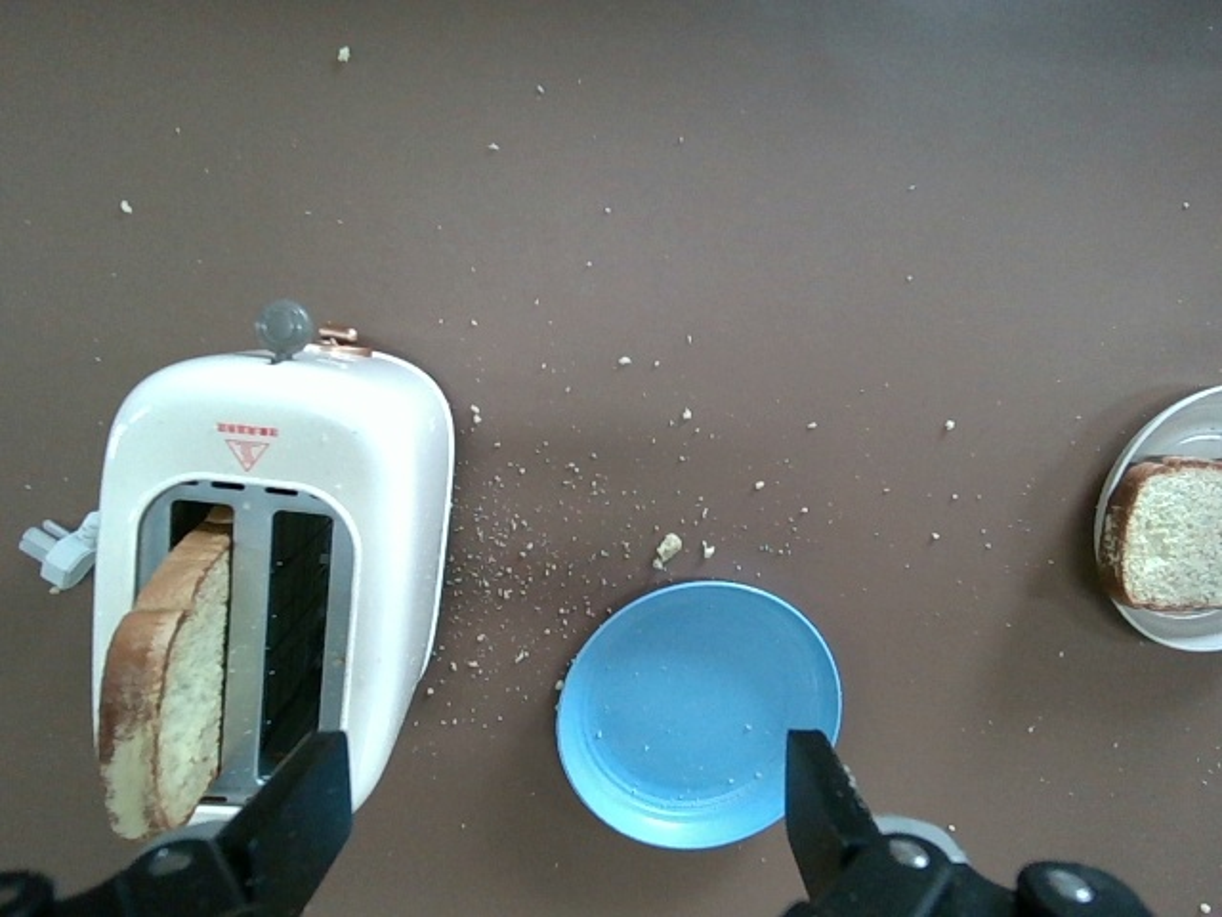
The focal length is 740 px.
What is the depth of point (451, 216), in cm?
45.1
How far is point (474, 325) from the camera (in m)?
0.464
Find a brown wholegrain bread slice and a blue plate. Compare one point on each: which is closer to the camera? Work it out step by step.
Brown wholegrain bread slice: pixel (163, 679), depth: about 25.5 cm
Blue plate: pixel (684, 696), depth: about 51.9 cm
Compare the depths: 25.5 < 51.9
Closer: brown wholegrain bread slice
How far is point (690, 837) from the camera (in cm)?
51.9
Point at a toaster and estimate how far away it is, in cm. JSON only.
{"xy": [316, 434], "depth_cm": 30.6}
